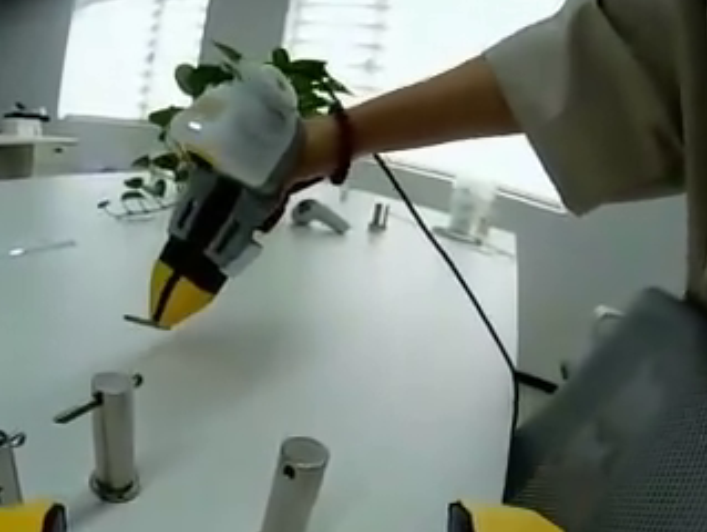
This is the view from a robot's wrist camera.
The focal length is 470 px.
Question: Find the distance between the point at <202, 291> and the camera.
[A] 32 cm [B] 17 cm [C] 4 cm [D] 9 cm
Answer: A

Question: Would you say the point at <333, 451> or the point at <595, 218> is farther from the camera?
[A] the point at <333, 451> [B] the point at <595, 218>
Answer: B

Question: The point at <49, 125> — depth?
[A] 354 cm [B] 184 cm
Answer: A

Question: Identify whichever of the point at <220, 457> and the point at <56, 14> lies farther from the camera.
[A] the point at <56, 14> [B] the point at <220, 457>
Answer: A

Question: For this image, determine the depth of the point at <475, 220>.
[A] 391 cm [B] 244 cm [C] 152 cm
Answer: C

Question: Length of the straight line joining the point at <49, 125> and the point at <202, 291>?
[A] 947 cm [B] 437 cm [C] 644 cm
Answer: B

Question: If you stretched a string from the point at <56, 14> straight to the point at <333, 451>, how long would it be?
[A] 332 cm [B] 496 cm
Answer: B

